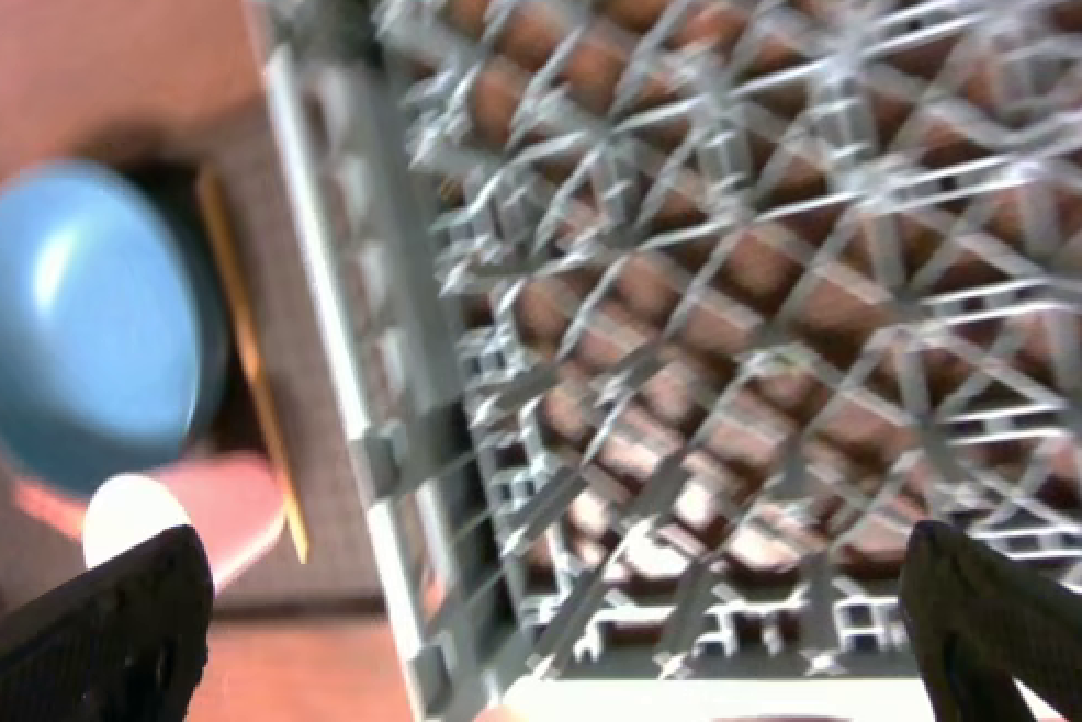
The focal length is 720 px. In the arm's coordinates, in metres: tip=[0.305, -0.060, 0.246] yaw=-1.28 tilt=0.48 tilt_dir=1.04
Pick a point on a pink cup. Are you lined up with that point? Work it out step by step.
Pink cup: at (218, 494)
Going straight down, the gripper lands at: (727, 357)
Error right in the image ≈ -0.260 m
Error up in the image ≈ -0.081 m
Image right, in the arm's axes = (cos(yaw), sin(yaw)) = (cos(-1.28), sin(-1.28)) = (0.287, -0.958)
Image up, in the arm's axes = (-sin(yaw), cos(yaw)) = (0.958, 0.287)
Move = error right · image right + error up · image up = -0.260 · (0.287, -0.958) + (-0.081) · (0.958, 0.287) = (-0.152, 0.226) m
New position = tip + move = (0.305, -0.060) + (-0.152, 0.226) = (0.153, 0.166) m
Distance to move = √((-0.152)² + 0.226²) = 0.272 m
Lined up (within 0.02 m)? 0.272 ≥ 0.02, so no
